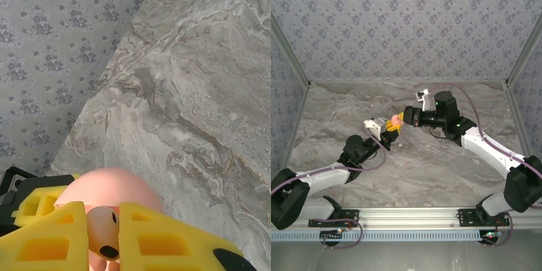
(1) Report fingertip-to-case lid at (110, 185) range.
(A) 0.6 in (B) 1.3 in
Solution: (A)
